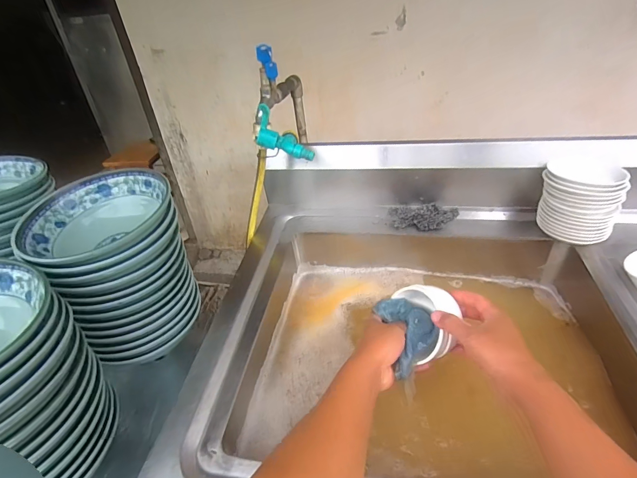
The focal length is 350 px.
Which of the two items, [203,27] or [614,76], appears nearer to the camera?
[614,76]

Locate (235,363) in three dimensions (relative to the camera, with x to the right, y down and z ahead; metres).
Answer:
(-0.113, 0.169, 0.476)

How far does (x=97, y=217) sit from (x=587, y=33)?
1.311 metres

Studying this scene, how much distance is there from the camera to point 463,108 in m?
1.180

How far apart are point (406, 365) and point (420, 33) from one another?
104.9 cm

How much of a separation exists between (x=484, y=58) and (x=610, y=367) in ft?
3.150

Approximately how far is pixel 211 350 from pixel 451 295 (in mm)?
356

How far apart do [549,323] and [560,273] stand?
0.094 metres

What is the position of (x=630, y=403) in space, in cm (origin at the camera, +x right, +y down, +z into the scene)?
(39.2, 20.6, 44.2)

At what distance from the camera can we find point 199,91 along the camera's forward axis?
1.337 m

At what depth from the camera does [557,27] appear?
100.7cm

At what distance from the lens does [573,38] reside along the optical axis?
1.010 meters

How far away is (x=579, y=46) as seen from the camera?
101.8 cm

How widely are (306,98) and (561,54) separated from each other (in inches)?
31.95

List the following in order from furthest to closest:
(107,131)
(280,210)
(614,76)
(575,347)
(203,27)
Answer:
(107,131), (203,27), (614,76), (280,210), (575,347)

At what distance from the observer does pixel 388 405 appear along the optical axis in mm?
499

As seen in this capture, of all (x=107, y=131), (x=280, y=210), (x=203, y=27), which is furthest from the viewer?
(x=107, y=131)

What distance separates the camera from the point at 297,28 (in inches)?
47.48

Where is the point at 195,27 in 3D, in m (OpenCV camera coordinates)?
(-0.431, -0.740, 1.232)

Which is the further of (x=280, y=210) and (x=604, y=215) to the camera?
(x=280, y=210)

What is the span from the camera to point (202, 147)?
57.12 inches

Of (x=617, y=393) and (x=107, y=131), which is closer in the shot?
(x=617, y=393)

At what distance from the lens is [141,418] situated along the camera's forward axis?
1.649 feet
